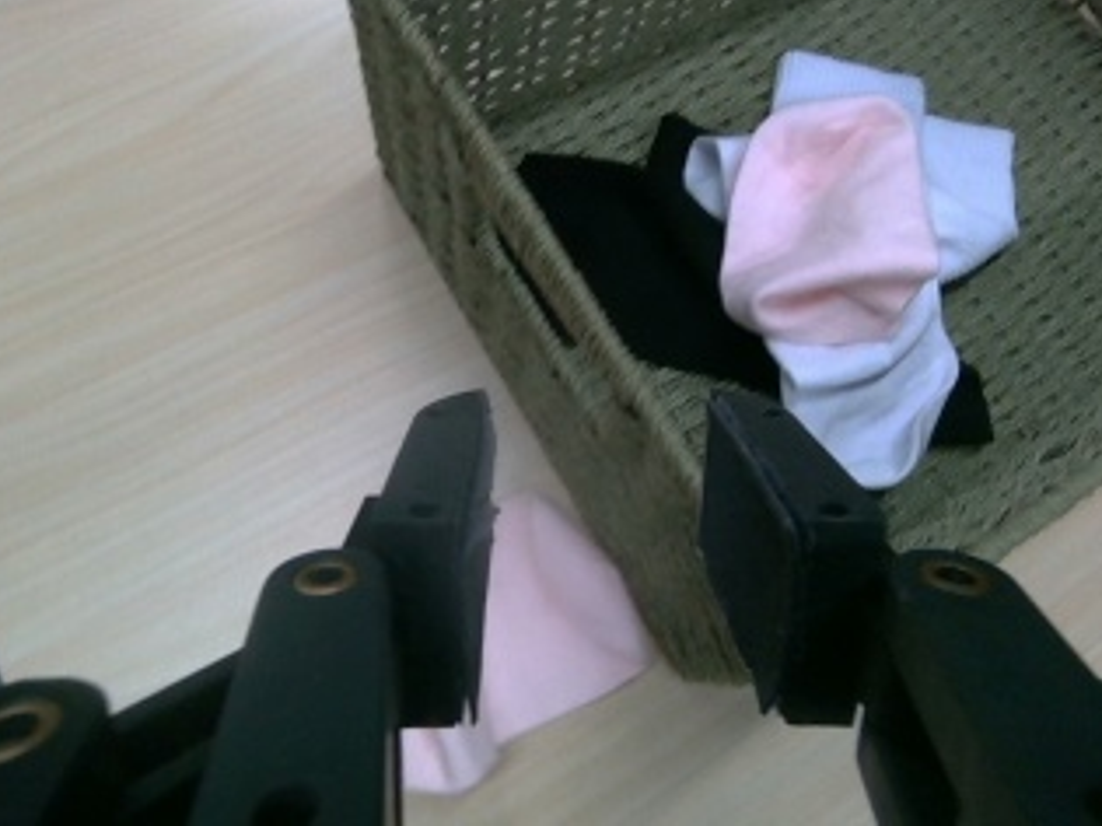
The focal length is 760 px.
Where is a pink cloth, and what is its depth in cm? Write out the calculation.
Position in the image: (830, 239)
Edge pixels: (729, 220), (928, 220)
Size in the image = 928 - 729 = 199 px
Physical size ≈ 7.0 cm
Distance from the camera = focal length × physical size / size in the image = 760 × 7.0 / 199 = 26.7 cm
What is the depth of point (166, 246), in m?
0.321
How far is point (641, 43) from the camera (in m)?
0.365
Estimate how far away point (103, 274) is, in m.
0.315
